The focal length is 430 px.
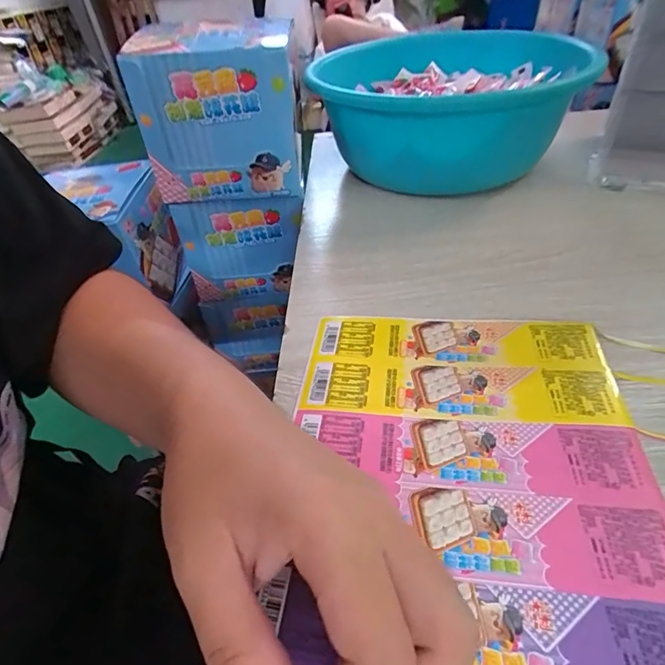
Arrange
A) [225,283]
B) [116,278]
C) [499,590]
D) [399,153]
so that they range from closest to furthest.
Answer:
1. [499,590]
2. [116,278]
3. [399,153]
4. [225,283]

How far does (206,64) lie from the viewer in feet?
1.253

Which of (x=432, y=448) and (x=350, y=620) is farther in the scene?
(x=432, y=448)

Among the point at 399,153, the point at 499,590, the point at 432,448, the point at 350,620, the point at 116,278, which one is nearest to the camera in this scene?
the point at 350,620

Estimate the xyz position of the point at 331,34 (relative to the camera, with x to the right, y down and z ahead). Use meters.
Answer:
(-0.007, -1.516, 2.199)

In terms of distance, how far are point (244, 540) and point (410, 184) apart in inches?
14.94

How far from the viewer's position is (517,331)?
276mm

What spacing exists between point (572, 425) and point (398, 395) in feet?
0.297

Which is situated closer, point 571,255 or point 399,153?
point 571,255

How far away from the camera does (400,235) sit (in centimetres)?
39.0

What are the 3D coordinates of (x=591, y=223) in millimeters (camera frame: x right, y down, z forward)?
(217, -91, 362)

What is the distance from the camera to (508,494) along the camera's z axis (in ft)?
0.661

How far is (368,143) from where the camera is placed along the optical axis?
1.354ft

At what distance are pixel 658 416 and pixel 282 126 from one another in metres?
0.373

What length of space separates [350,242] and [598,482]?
260 millimetres

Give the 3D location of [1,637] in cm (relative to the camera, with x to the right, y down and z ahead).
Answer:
(-19.4, 18.0, 25.4)

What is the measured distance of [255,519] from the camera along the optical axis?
0.135 meters

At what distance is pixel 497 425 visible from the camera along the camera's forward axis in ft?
0.750

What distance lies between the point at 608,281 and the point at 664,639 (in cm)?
22.2

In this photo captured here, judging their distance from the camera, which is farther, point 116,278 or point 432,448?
point 116,278

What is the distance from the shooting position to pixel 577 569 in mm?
174

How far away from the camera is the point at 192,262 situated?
51.2 centimetres

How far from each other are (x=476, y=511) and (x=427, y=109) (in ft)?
0.934
